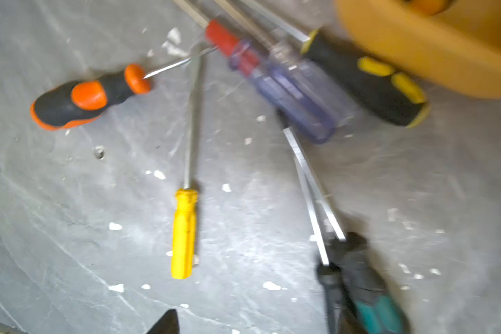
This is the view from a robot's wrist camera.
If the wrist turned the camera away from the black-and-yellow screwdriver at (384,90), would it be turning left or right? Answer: Left
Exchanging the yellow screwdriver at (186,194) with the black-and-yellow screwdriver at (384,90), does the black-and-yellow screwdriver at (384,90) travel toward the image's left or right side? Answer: Left
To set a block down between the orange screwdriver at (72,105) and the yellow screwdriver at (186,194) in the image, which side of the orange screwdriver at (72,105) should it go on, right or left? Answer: Right
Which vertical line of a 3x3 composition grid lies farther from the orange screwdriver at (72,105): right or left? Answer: Right
